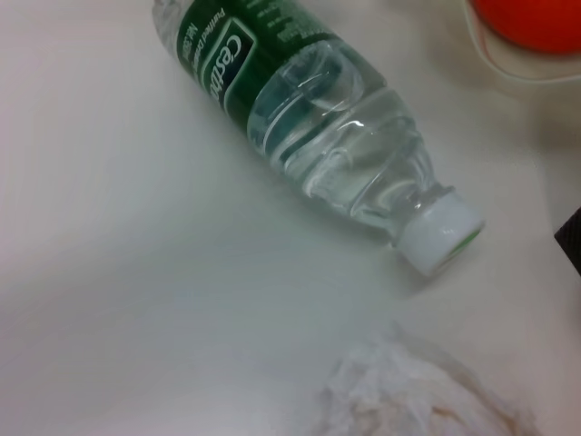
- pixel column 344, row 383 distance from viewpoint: 21.8cm
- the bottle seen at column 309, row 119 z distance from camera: 20.9cm
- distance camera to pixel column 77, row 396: 21.6cm
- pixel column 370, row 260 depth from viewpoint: 24.1cm
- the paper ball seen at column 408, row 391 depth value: 21.6cm
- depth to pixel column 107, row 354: 22.3cm
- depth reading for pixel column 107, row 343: 22.5cm
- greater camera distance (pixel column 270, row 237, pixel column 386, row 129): pixel column 270, row 237
